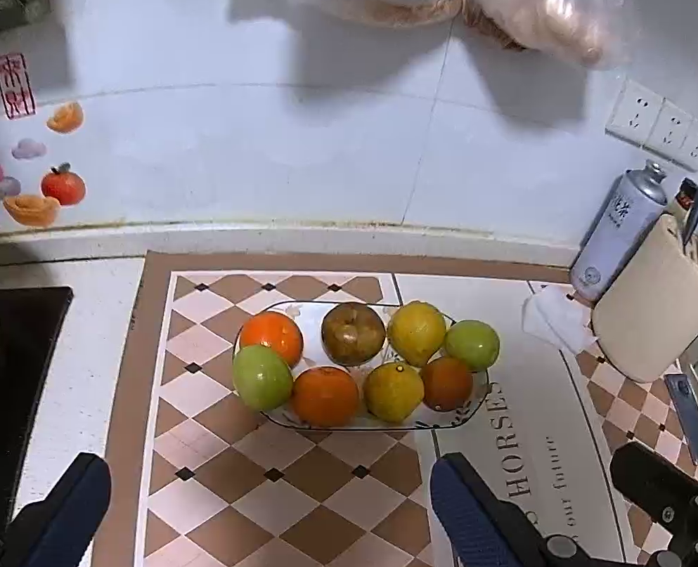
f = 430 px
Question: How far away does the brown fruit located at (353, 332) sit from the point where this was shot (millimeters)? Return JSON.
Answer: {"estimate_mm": 426}

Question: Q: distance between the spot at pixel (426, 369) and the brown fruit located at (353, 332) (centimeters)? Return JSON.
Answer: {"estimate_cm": 8.3}

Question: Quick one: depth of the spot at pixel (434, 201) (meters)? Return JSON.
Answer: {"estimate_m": 0.571}

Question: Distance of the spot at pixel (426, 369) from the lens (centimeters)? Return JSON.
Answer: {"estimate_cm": 42.8}

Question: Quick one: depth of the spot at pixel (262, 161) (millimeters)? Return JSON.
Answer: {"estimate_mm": 490}

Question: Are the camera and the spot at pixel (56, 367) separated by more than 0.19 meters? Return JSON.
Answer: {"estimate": true}

